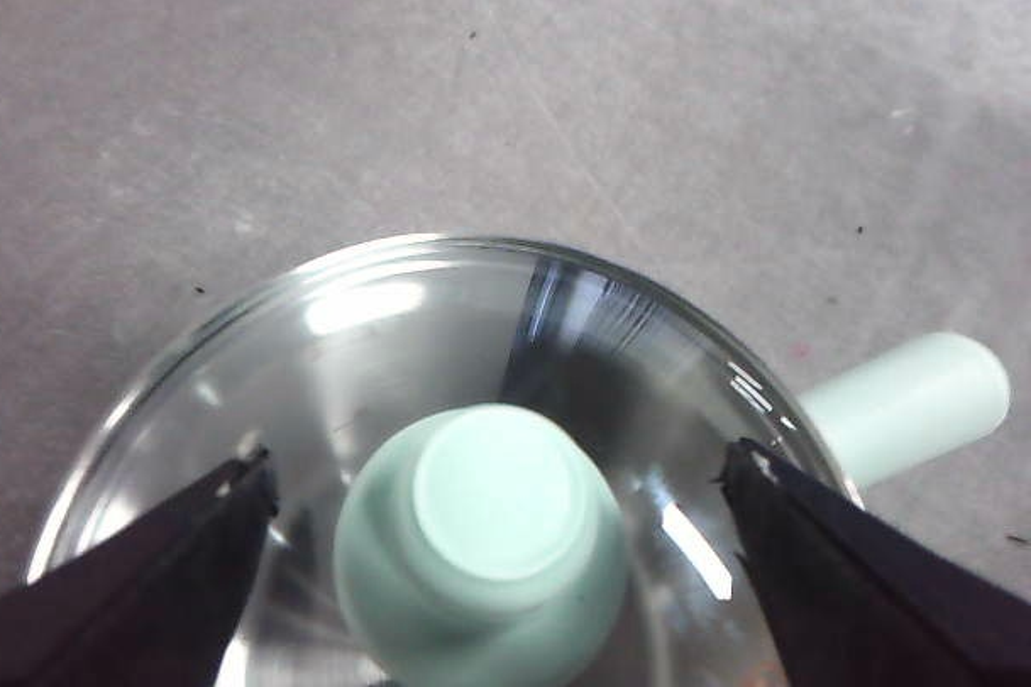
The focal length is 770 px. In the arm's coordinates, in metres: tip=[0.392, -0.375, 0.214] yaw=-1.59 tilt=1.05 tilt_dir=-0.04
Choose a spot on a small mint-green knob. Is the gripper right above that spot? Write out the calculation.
Small mint-green knob: at (488, 537)
Where the gripper would land: (508, 466)
Error right in the picture ≈ -0.003 m
Error up in the picture ≈ -0.014 m
Picture right, in the arm's axes = (cos(yaw), sin(yaw)) = (cos(-1.59), sin(-1.59)) = (-0.019, -1.000)
Picture up, in the arm's axes = (-sin(yaw), cos(yaw)) = (1.000, -0.019)
Move = error right · picture right + error up · picture up = -0.003 · (-0.019, -1.000) + (-0.014) · (1.000, -0.019) = (-0.014, 0.003) m
New position = tip + move = (0.392, -0.375) + (-0.014, 0.003) = (0.378, -0.372) m
Distance to move = √((-0.014)² + 0.003²) = 0.014 m
Lined up (within 0.02 m)? 0.014 < 0.02, so yes
